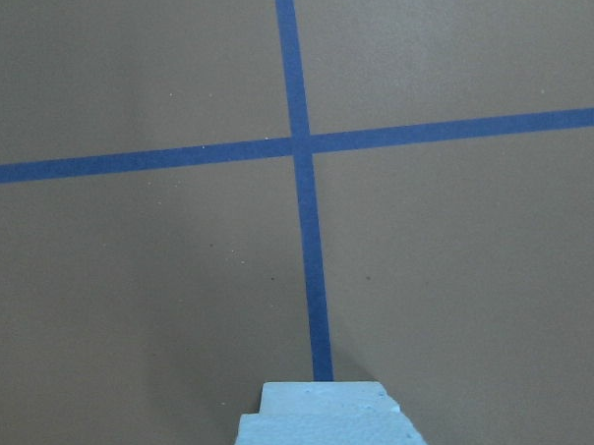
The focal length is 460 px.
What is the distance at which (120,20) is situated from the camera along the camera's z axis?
0.25 metres

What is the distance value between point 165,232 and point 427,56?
0.17 m

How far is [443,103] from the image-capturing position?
0.24 m

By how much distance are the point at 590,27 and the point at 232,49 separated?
0.631ft

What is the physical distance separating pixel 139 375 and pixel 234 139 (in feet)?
0.43

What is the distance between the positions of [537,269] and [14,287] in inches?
10.55

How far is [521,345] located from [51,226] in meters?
0.25

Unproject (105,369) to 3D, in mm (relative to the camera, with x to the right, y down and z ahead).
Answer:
(-96, 74, 228)

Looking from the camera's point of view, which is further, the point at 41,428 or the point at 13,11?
the point at 13,11

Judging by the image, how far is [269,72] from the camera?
24.3 centimetres

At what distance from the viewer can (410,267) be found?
0.767 ft

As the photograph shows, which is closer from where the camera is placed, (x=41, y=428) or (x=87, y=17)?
(x=41, y=428)

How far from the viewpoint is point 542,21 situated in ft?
0.81

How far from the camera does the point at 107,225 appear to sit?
23.5cm

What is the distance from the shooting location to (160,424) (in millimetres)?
226

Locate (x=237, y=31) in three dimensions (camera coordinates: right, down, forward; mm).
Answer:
(-32, -102, 245)

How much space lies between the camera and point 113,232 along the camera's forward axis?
0.23 m

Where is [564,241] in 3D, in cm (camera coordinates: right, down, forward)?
(13.8, 1.0, 23.5)

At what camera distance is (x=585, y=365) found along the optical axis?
9.01 inches

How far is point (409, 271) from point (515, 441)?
0.324ft
